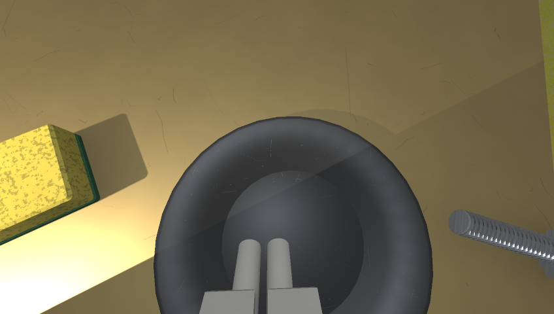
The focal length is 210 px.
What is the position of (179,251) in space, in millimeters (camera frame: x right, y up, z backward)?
(-72, -70, -157)

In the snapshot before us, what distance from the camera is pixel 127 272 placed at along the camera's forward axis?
16.6 centimetres

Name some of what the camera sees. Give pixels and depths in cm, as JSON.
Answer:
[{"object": "bolt", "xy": [505, 237], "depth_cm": 15.4}, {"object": "sponge", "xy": [42, 180], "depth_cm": 15.3}, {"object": "plate", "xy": [303, 203], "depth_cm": 18.1}]

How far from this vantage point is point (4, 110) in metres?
0.194

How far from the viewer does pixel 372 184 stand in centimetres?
17.8

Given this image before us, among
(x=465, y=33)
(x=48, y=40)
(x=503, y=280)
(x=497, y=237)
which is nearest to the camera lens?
(x=497, y=237)

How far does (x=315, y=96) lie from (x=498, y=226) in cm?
17.5

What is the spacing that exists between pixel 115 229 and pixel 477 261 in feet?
0.997

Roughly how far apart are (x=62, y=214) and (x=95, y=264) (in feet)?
0.158

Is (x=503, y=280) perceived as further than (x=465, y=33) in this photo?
No

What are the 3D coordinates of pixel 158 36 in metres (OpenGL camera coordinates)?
(-0.123, 0.125, -0.220)

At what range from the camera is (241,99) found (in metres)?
0.207

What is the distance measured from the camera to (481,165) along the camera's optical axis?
0.658 ft

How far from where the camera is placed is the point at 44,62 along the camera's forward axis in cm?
20.7

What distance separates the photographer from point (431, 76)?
0.223 meters

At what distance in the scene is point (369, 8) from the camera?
0.241m

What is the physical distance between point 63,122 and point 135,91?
0.221 ft

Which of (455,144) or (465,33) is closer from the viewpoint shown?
(455,144)
